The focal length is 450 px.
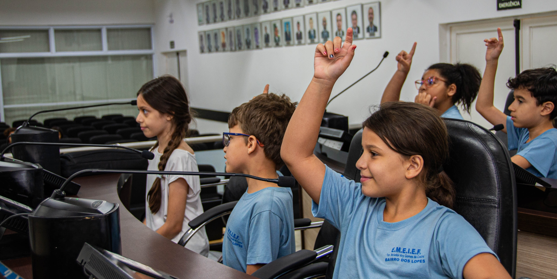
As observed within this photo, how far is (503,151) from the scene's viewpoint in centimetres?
111

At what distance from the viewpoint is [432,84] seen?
2.55 metres

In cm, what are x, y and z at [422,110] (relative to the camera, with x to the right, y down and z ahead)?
(36, -7, 112)

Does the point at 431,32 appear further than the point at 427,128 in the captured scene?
Yes

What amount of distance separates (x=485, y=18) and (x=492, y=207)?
3.13m

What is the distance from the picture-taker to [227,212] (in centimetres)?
188

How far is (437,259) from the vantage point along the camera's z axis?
3.43 ft

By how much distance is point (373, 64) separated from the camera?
488 cm

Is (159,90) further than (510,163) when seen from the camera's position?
Yes

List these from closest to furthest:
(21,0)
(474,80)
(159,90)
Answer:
(159,90) < (474,80) < (21,0)

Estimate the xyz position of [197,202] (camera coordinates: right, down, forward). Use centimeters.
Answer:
(-36, 28, 201)

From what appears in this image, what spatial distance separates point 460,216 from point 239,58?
22.2 feet

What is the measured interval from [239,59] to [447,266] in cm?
683

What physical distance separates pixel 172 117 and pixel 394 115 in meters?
1.22

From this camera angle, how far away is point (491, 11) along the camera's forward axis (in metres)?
3.68

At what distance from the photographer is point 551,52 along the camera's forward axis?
11.5ft

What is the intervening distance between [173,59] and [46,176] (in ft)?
28.7

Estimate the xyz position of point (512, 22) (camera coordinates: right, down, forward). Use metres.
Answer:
(1.92, -0.96, 3.66)

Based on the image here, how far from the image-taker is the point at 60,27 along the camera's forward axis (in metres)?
9.66

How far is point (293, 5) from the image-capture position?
19.7 feet

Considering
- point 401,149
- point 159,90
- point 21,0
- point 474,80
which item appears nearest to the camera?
point 401,149

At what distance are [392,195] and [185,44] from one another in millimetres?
8739

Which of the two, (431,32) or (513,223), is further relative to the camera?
(431,32)
